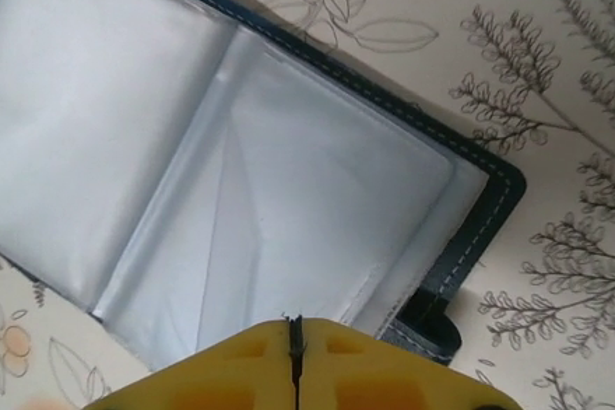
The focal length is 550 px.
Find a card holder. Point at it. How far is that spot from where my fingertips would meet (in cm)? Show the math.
Where the fingertips would meet: at (296, 346), depth: about 9.3 cm
Card holder: at (199, 177), depth: about 14.4 cm
Ahead = object depth - fingertip depth = 14.4 - 9.3 = 5.1 cm
Right of the fingertips: about -2.5 cm
Down from the fingertips: about -2.5 cm
Distance = sqrt(ahead^2 + right^2 + down^2) = sqrt(5.1^2 + (-2.5)^2 + (-2.5)^2) = 6.2 cm
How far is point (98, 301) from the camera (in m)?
0.156
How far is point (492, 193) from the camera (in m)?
0.129
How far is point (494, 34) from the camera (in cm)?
13.1
